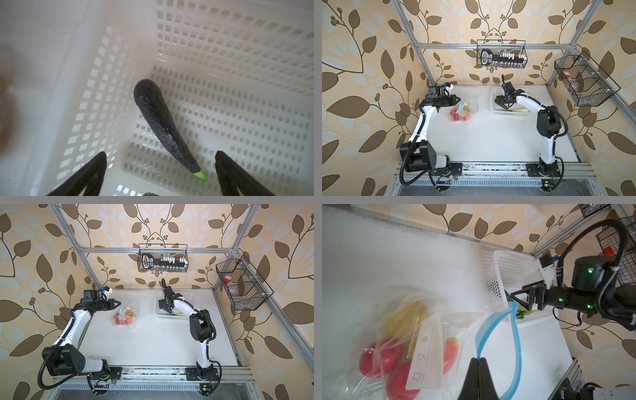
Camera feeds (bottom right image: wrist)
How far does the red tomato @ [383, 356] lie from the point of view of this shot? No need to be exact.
The red tomato @ [383, 356] sits about 8 in away.
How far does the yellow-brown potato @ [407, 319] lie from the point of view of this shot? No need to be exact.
The yellow-brown potato @ [407, 319] sits about 9 in away.
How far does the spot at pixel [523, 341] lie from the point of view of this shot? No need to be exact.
The spot at pixel [523, 341] sits about 19 in away.
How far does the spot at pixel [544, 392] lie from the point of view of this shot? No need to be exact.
The spot at pixel [544, 392] sits about 18 in away.
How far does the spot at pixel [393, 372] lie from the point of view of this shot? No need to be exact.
The spot at pixel [393, 372] sits about 8 in away.
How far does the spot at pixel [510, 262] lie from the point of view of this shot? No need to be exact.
The spot at pixel [510, 262] sits about 18 in away.
